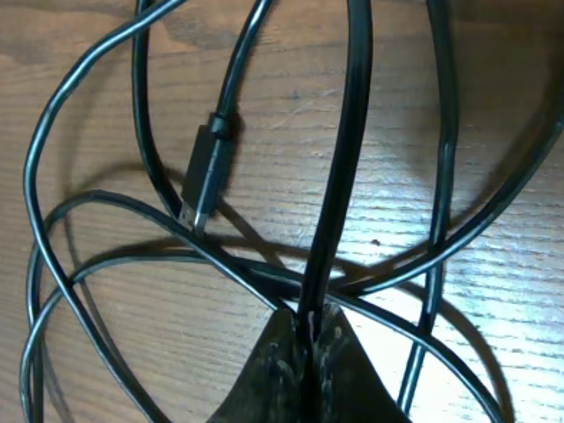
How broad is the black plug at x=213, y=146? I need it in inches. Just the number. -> 0.5
